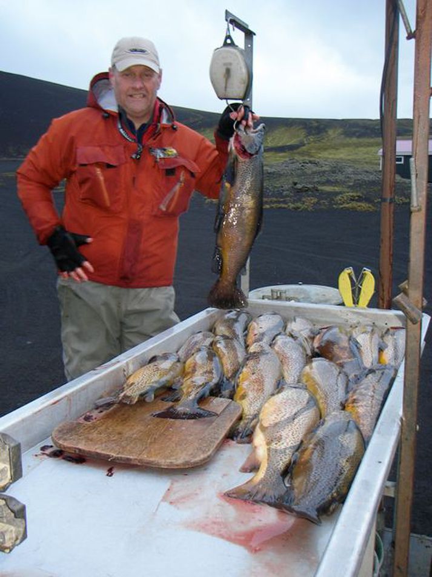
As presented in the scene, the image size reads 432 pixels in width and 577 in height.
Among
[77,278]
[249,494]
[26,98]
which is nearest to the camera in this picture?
[249,494]

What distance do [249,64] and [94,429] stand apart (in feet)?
9.84

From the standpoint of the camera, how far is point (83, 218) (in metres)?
3.94

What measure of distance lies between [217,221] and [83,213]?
114cm

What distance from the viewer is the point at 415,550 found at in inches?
129

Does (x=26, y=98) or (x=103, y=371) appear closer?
(x=103, y=371)

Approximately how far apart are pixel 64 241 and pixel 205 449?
5.88 feet

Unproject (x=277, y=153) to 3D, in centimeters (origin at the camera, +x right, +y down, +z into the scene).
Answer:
(366, -808, 3391)

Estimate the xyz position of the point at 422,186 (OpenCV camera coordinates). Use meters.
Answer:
(0.86, -0.42, 2.36)

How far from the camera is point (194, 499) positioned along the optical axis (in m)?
2.15

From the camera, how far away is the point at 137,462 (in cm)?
228

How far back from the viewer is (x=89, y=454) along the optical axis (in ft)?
7.73

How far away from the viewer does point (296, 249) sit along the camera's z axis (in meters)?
13.5

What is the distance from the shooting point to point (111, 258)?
12.9ft

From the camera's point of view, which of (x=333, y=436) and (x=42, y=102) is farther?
(x=42, y=102)

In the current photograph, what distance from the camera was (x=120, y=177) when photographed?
3814 millimetres

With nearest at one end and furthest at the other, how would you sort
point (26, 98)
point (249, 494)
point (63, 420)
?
point (249, 494) < point (63, 420) < point (26, 98)

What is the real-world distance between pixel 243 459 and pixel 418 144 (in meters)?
1.51

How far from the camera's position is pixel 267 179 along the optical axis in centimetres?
2469

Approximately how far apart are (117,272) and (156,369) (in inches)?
46.8

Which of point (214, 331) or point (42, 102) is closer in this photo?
point (214, 331)

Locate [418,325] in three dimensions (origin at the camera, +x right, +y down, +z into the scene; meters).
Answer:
(0.89, 0.16, 2.48)

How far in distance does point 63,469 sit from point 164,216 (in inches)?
83.2
